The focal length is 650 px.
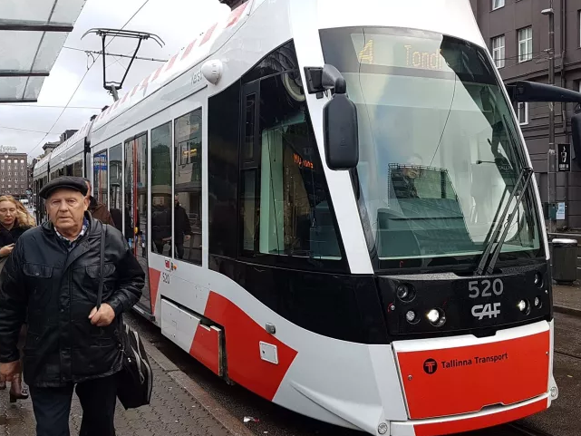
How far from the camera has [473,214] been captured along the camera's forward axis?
172 inches

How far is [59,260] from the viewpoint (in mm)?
3305

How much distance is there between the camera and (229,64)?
17.9ft

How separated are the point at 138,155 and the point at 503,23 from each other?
2807 centimetres

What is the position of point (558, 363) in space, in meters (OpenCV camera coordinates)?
(2.87, 1.55, 6.79)

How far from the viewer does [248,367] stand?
502 cm

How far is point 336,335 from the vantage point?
4.14 metres

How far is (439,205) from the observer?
14.0ft

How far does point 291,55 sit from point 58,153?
14.0 m

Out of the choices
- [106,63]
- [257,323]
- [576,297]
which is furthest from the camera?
[106,63]

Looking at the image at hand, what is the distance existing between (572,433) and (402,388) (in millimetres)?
1760

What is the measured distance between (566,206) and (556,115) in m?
4.19

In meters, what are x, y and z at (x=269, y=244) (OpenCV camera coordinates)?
(-0.15, 0.19, 4.75)

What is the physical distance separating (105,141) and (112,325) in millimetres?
7285

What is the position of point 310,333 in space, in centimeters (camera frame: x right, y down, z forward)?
(13, 76, 432)

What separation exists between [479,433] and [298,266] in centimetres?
192

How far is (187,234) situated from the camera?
636cm

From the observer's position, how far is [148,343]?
7.74 m

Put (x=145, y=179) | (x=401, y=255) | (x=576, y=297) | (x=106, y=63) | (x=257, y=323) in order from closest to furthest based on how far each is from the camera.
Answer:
1. (x=401, y=255)
2. (x=257, y=323)
3. (x=145, y=179)
4. (x=576, y=297)
5. (x=106, y=63)

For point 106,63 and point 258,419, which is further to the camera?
point 106,63

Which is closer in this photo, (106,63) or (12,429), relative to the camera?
(12,429)

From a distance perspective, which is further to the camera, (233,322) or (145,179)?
(145,179)

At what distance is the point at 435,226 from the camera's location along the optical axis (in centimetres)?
423
